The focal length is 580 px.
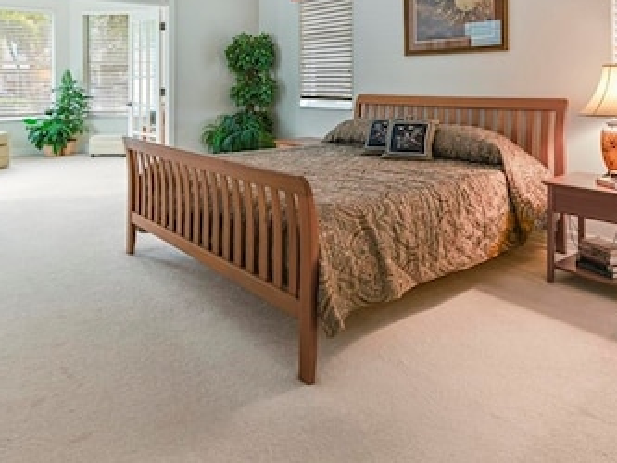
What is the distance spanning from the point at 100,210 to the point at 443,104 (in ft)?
11.1

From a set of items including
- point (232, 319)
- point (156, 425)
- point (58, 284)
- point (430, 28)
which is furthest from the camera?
point (430, 28)

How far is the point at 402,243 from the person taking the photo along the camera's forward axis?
283 cm

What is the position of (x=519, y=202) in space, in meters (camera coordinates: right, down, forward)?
(1.31, -0.18, 3.47)

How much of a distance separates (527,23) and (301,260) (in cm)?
275

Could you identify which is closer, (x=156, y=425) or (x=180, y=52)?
(x=156, y=425)

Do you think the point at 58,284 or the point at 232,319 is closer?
the point at 232,319

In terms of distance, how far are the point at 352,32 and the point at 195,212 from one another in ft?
9.77

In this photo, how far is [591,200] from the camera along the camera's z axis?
122 inches

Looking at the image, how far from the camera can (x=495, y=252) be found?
11.2 feet

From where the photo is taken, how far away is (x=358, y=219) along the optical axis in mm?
2652

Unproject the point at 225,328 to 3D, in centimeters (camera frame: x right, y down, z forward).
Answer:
(-39, 46, 294)

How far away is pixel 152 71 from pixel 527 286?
6.71m

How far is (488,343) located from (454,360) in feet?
0.80

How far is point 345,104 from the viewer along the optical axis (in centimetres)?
568

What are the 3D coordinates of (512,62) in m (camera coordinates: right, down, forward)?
(1.51, -1.26, 4.07)

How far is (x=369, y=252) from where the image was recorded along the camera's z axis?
8.82 ft

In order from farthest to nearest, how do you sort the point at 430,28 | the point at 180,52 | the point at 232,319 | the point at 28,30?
1. the point at 28,30
2. the point at 180,52
3. the point at 430,28
4. the point at 232,319

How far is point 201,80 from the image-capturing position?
653 cm

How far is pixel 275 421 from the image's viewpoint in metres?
2.13

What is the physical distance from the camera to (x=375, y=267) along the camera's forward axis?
2693mm

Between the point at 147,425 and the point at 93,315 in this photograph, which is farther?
the point at 93,315

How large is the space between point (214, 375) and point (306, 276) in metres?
0.57
